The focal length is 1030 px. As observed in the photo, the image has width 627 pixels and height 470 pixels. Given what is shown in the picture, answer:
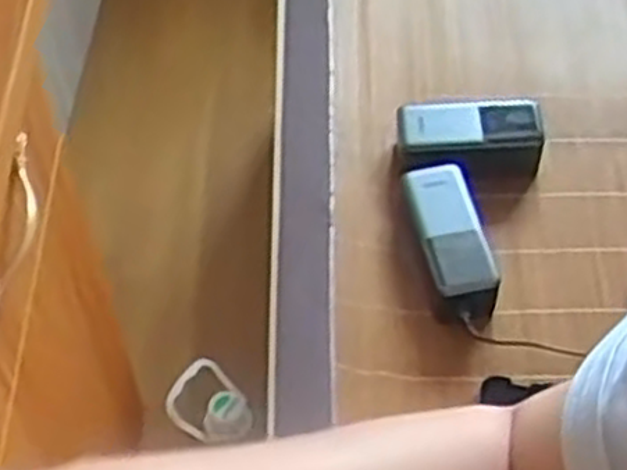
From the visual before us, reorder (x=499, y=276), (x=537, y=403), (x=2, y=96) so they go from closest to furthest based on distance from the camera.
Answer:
(x=537, y=403)
(x=2, y=96)
(x=499, y=276)

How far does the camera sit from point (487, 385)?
796 mm

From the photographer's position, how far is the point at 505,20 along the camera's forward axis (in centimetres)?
108.1

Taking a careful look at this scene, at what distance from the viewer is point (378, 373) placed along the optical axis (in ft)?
2.660

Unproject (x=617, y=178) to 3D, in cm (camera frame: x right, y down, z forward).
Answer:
(27.4, -5.1, 91.0)

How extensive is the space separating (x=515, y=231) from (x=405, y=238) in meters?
0.097

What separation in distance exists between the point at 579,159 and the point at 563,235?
8.1 cm

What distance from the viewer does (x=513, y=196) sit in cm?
90.1

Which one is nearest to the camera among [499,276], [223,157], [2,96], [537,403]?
[537,403]

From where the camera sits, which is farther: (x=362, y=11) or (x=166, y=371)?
(x=166, y=371)

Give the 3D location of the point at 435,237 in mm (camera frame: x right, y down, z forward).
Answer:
(100, 2, 838)

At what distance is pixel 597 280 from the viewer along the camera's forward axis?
2.805 feet

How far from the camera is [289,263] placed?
901 millimetres

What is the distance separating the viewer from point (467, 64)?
1075mm

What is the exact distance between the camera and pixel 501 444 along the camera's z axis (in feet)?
1.455

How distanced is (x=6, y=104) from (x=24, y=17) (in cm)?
5.2

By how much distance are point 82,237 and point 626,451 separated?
54.2cm

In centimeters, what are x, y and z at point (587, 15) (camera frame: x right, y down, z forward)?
(29.8, -23.8, 110.5)

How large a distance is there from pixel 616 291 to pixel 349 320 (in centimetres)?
22.6

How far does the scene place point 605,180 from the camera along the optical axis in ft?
2.986

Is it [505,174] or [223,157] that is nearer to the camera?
[505,174]

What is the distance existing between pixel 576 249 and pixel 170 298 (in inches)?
33.36

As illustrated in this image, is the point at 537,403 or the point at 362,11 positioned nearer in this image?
the point at 537,403
